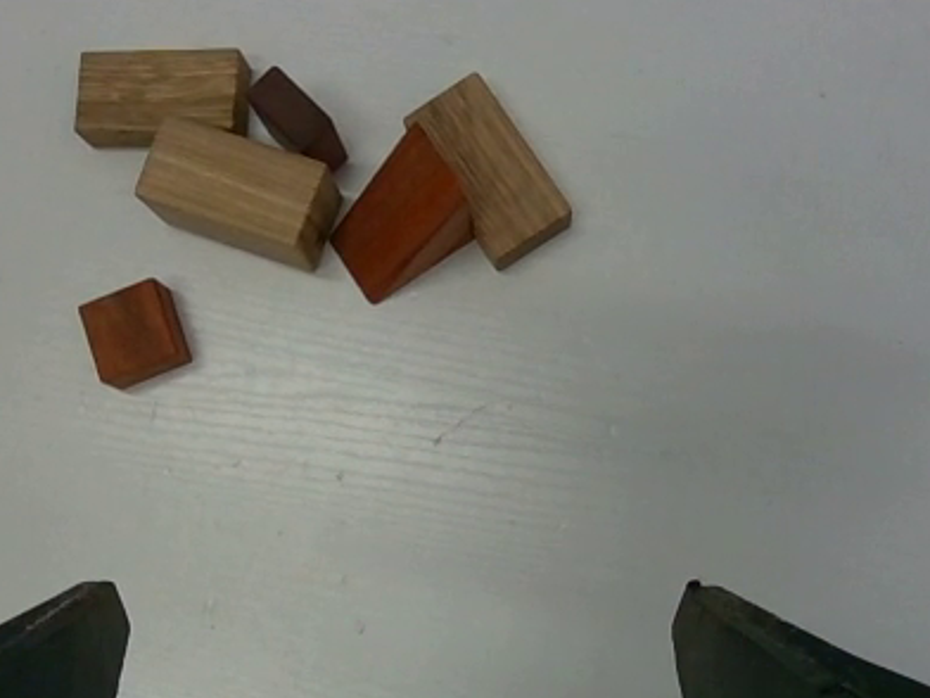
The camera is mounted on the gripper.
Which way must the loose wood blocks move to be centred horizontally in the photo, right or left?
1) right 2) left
1
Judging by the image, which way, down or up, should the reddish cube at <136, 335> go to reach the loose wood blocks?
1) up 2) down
1
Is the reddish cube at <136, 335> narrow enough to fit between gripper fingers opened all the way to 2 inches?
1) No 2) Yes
2
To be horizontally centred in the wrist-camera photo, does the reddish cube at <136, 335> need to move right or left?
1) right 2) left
1
